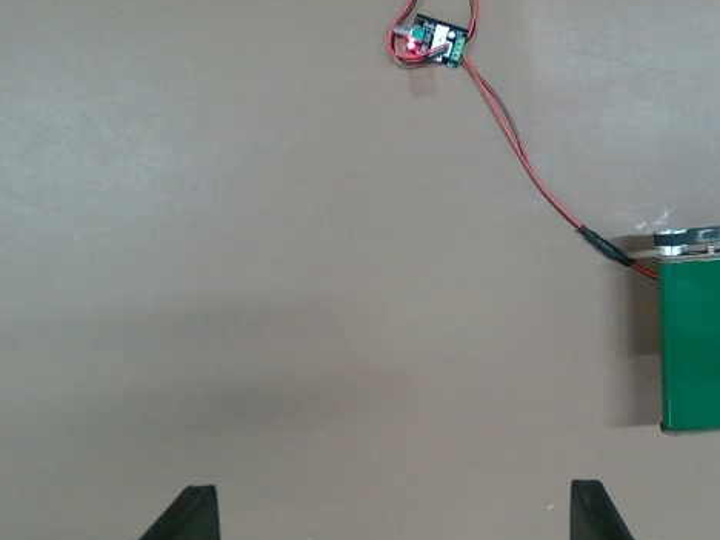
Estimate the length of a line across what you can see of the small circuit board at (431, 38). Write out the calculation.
Real span: about 4.9 cm
Edge pixels: (409, 31), (461, 49)
Span in the image = sqrt((461 - 409)^2 + (49 - 31)^2) = 55 px
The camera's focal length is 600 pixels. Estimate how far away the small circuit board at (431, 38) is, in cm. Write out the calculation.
Depth = focal length * real span / span in the image = 600 * 4.9 / 55 = 53.5 cm
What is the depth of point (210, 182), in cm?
55.7
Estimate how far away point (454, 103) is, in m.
0.546
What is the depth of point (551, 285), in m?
0.569
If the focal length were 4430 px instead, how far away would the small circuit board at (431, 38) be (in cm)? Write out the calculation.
Depth = focal length * real span / span in the image = 4430 * 4.9 / 55 = 394.7 cm
